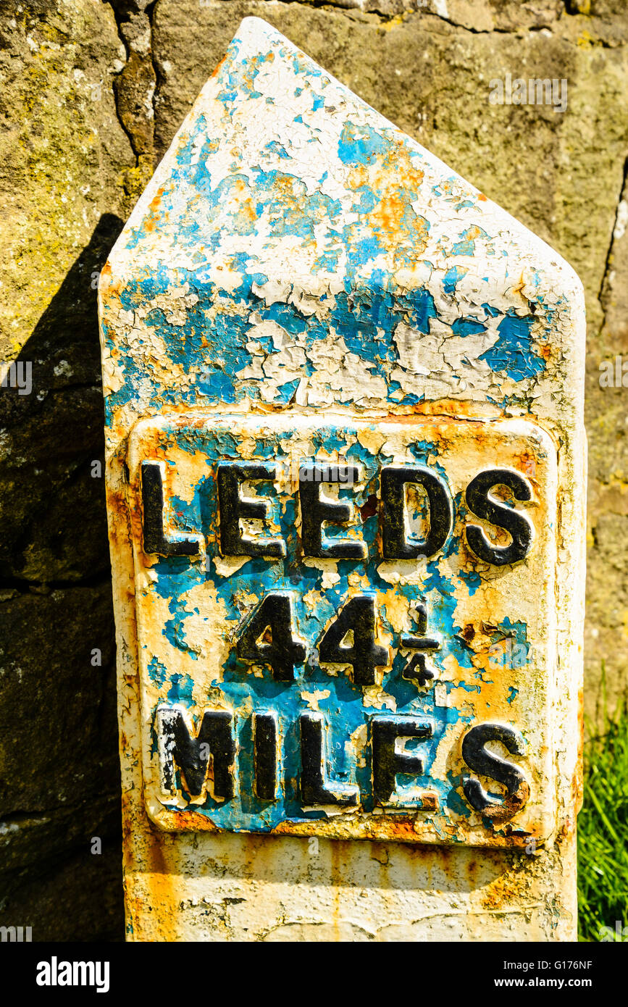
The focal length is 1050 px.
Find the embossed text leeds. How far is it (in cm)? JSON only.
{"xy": [341, 514], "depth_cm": 66.1}
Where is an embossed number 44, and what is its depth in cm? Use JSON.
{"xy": [332, 645], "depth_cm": 67.1}
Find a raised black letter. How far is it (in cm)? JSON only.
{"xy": [498, 516], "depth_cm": 65.2}
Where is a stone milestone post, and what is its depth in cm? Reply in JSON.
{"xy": [339, 533], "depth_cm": 66.7}
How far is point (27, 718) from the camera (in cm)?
82.4
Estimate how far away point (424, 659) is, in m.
0.67
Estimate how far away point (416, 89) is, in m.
0.91
